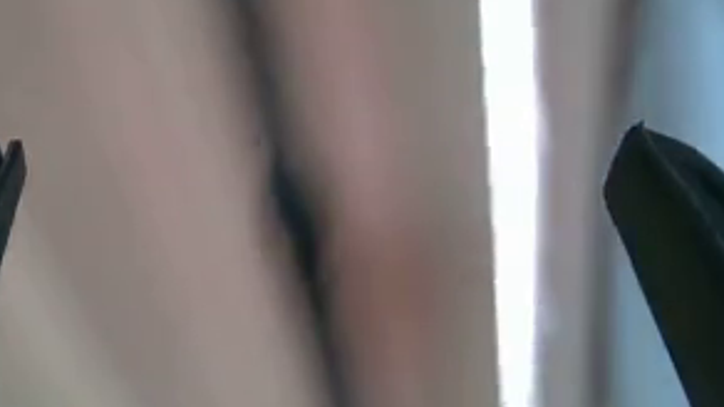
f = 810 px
In camera coordinates, the surface at 435,31 has a depth of 576 mm.
Seen from the camera, the surface at 102,375 lies further off than the surface at 132,219 by about 134 mm.
From the viewpoint of this photo, the surface at 712,1 is 507 mm away.
The 3D distance between the surface at 50,140 and the surface at 427,85 comes to 290 mm.
The surface at 702,269 lies at roughly 136 mm from the camera.
The surface at 50,140 has a depth from the camera of 604 mm.
The surface at 427,85 is at a depth of 611 mm.
The distance from the surface at 435,31 to the surface at 702,269 is 459 mm.
